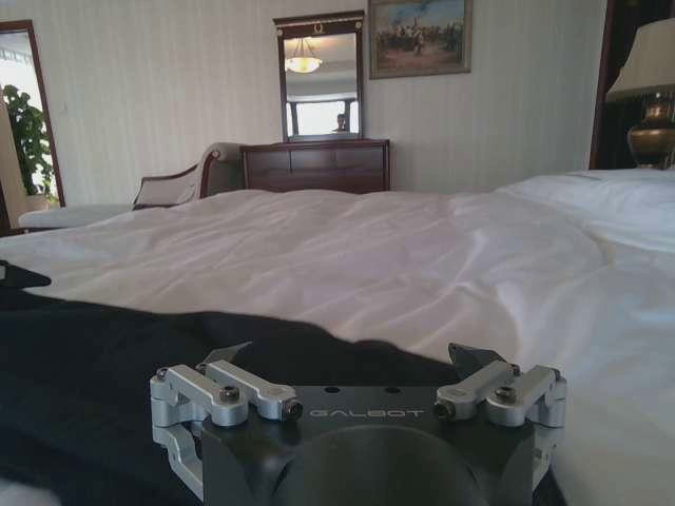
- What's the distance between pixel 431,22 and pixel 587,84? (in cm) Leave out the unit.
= 130
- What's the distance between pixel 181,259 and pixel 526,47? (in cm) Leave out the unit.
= 350
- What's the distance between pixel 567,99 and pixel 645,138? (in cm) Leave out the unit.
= 138
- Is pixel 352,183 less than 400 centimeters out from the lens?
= Yes.
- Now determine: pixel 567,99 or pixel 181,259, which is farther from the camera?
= pixel 567,99
